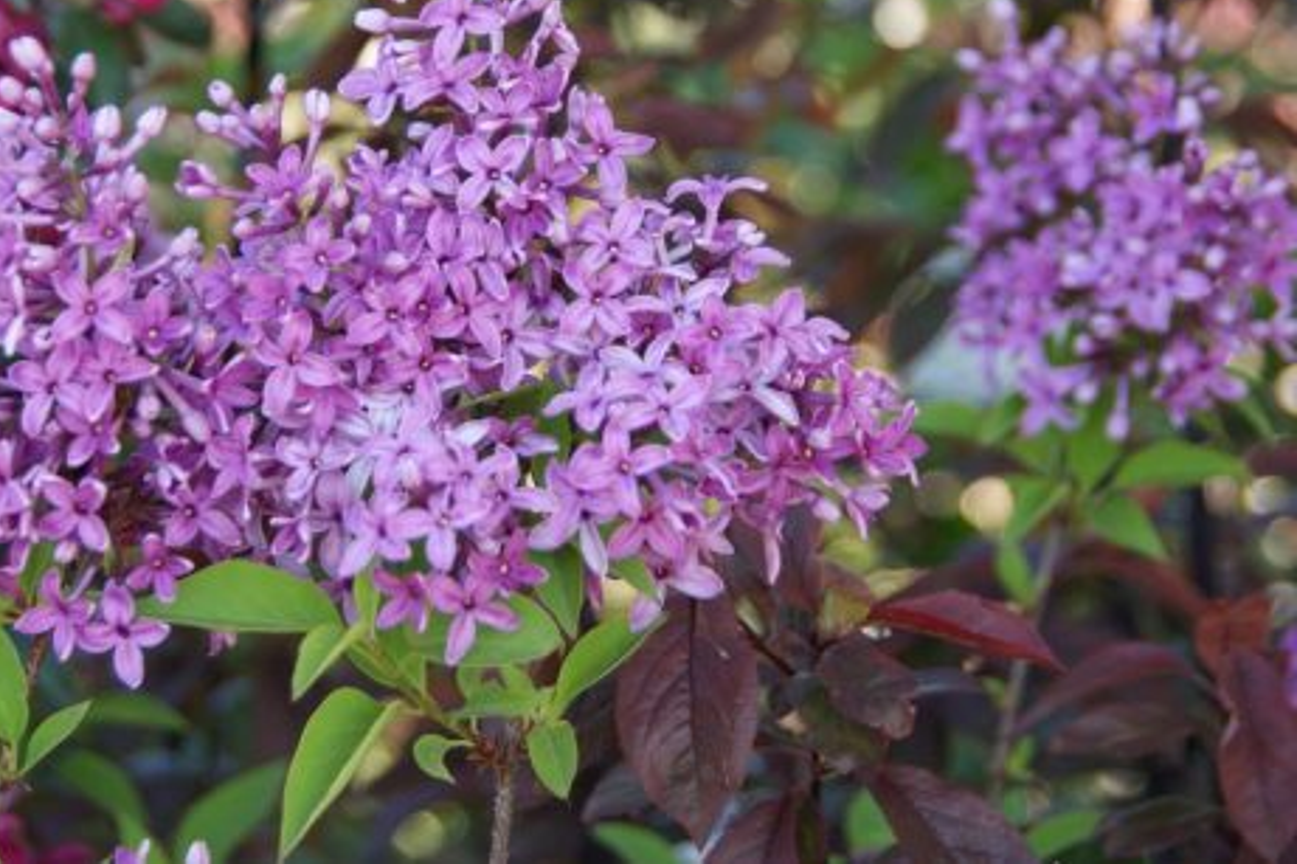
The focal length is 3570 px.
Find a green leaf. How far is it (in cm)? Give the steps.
Pixel: (246, 600)
Opposite edges: (144, 600), (333, 606)
Apparent span = sqrt((333 - 144)^2 + (606 - 600)^2) = 189 px
Physical span ≈ 2.9 cm
Distance from the camera = focal length * physical span / apparent span = 3570 * 2.9 / 189 = 54.8 cm
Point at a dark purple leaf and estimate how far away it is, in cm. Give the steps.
Pixel: (690, 710)
Opposite edges: (685, 826), (699, 603)
Apparent span = sqrt((699 - 685)^2 + (826 - 603)^2) = 223 px
Physical span ≈ 3.7 cm
Distance from the camera = focal length * physical span / apparent span = 3570 * 3.7 / 223 = 59.2 cm
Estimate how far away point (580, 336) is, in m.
0.554
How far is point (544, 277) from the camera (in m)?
0.565
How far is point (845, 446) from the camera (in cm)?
56.5
